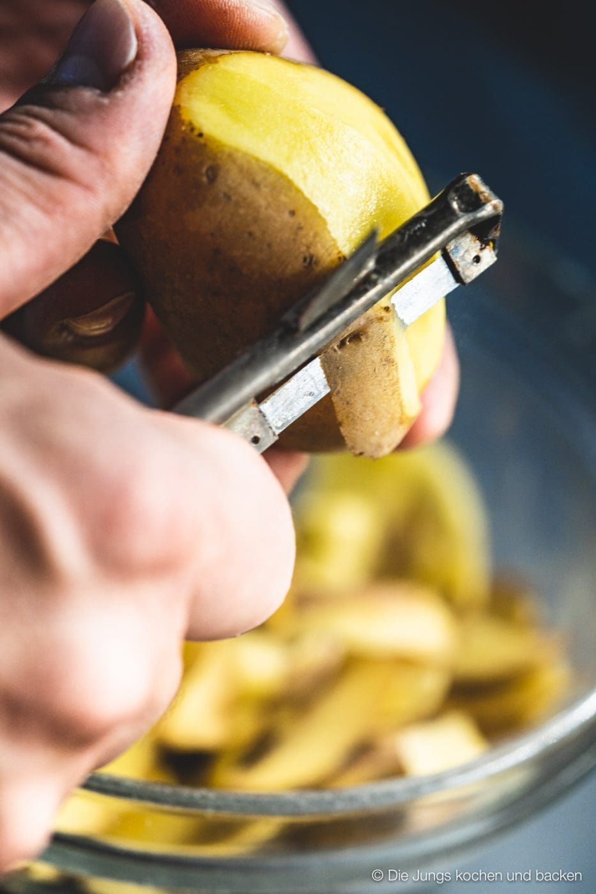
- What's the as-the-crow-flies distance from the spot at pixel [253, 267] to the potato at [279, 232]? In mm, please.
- About 8 millimeters.
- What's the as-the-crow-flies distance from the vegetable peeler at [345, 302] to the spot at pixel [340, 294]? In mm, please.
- About 2 millimeters.
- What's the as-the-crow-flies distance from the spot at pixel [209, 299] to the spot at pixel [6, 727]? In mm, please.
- About 90 millimeters.
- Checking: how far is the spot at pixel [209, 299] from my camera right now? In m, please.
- It's roughly 0.23 meters from the lens.
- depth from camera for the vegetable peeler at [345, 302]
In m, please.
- Around 0.21 meters.
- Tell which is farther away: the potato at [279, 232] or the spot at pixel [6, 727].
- Probably the potato at [279, 232].
